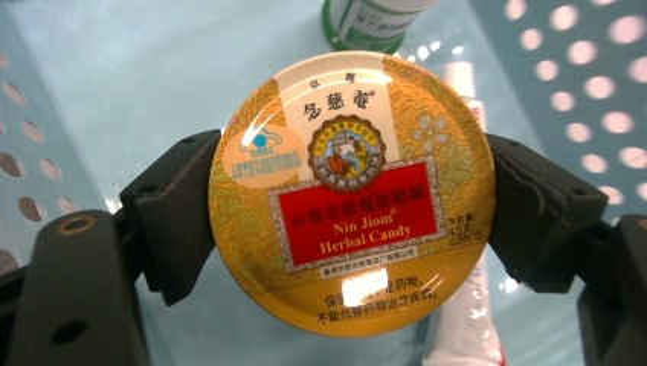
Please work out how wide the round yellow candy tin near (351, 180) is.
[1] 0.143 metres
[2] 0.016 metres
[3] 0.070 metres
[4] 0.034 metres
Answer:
3
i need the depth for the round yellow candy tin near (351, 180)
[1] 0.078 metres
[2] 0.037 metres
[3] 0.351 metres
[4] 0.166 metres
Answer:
1
